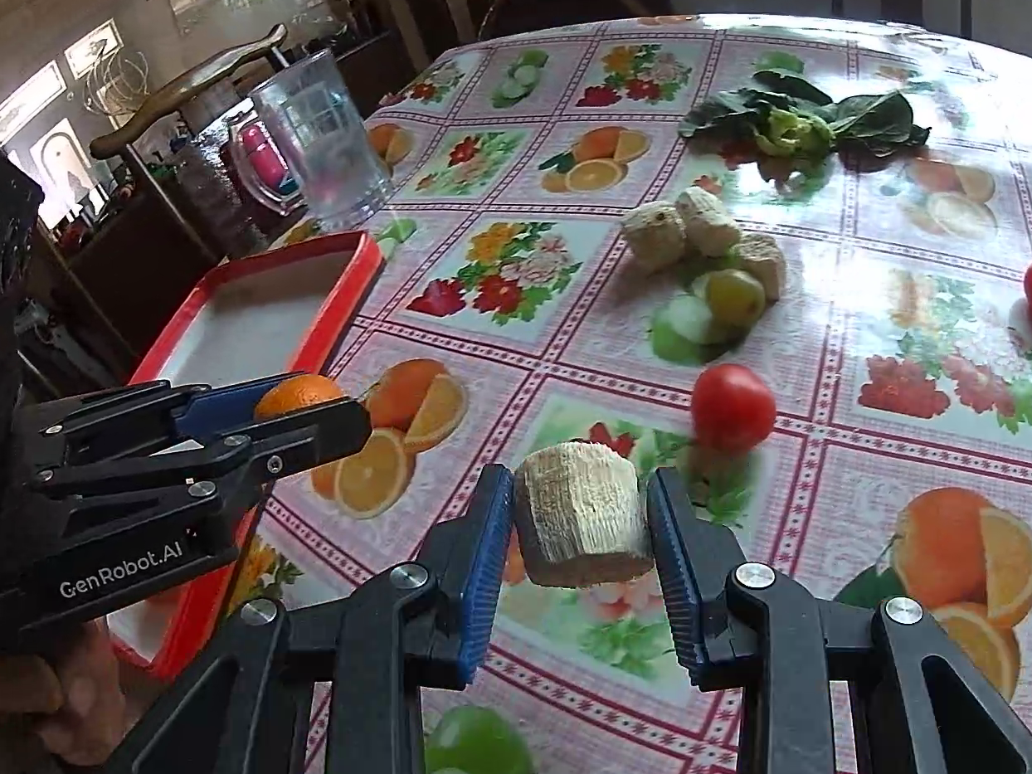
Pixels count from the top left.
grip width for the pale corn cob chunk located at 579,501:
3cm
est. distance the tray located at 265,313 to the red tomato located at 731,400:
34cm
range to the pale corn cob chunk located at 579,501:
11cm
